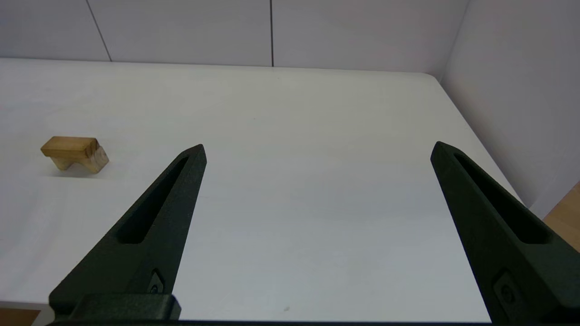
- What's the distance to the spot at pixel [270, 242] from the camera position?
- Roughly 12.9in.
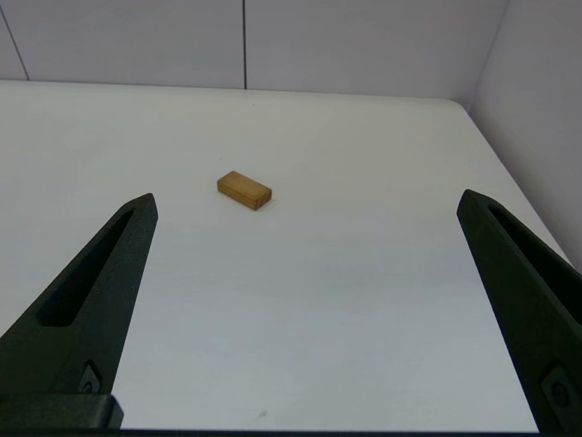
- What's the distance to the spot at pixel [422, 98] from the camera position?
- Roughly 27.4in.
